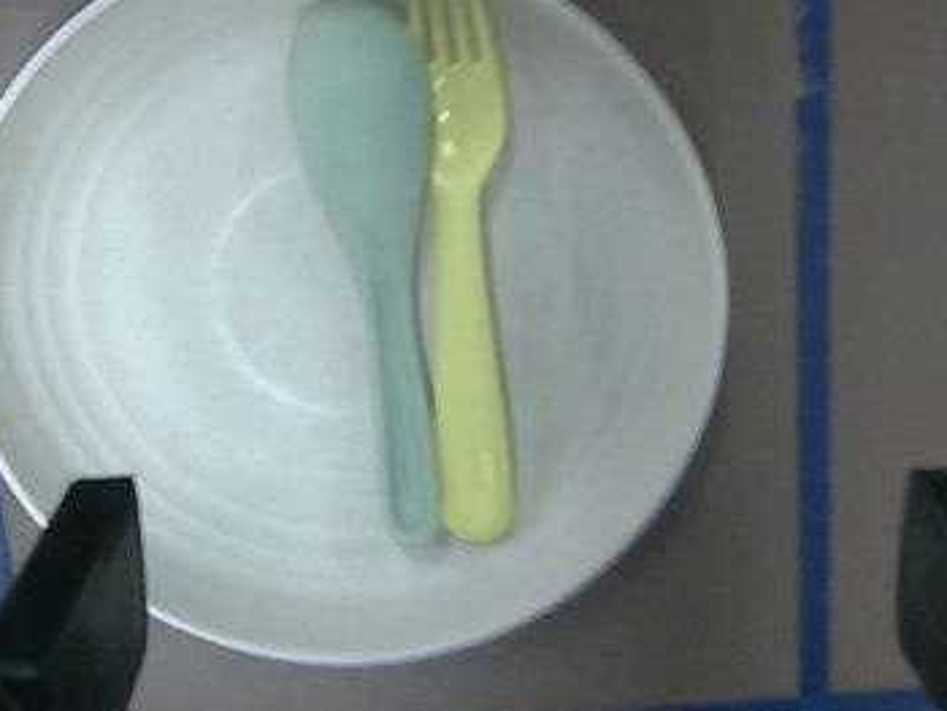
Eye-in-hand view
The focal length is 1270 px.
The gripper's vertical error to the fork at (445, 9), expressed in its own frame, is 2.1 inches up.
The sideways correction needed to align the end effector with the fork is 0.4 inches to the left.
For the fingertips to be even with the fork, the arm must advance 6.8 inches.
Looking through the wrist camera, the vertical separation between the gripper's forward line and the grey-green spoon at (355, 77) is 1.5 inches up.
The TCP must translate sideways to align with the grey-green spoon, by 1.3 inches to the left.
